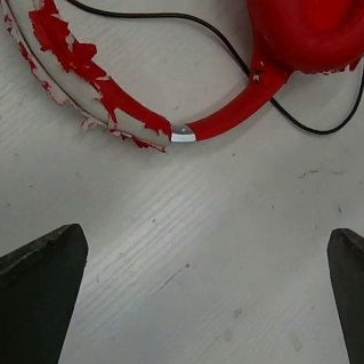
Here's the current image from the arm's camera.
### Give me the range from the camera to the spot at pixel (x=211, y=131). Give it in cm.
It's about 24.8cm away.

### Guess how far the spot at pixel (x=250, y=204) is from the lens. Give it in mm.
Maybe 278mm.

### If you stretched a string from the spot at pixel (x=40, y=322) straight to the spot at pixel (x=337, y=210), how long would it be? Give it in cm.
Estimated: 23.2cm.

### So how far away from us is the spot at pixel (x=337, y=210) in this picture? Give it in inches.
Looks like 11.9in.

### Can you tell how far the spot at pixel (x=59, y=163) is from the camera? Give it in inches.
The depth is 9.4in.

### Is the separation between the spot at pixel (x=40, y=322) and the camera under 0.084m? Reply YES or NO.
NO

